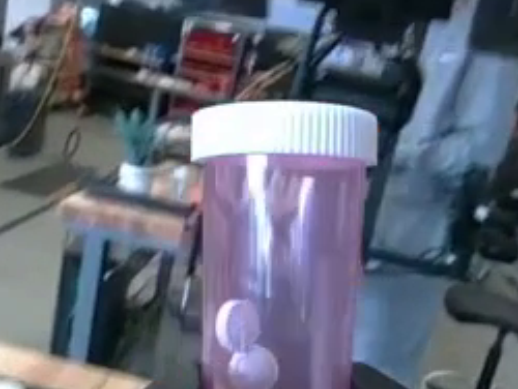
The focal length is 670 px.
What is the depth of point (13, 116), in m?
5.66
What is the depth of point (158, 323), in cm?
293.3
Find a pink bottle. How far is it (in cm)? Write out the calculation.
Pixel: (286, 152)
Edge pixels: (204, 331), (351, 331)
Span in pixels = 351 - 204 = 147 px
Physical span: about 2.2 cm
Distance from the camera = focal length * physical span / span in pixels = 670 * 2.2 / 147 = 10.0 cm
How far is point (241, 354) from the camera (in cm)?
9.8
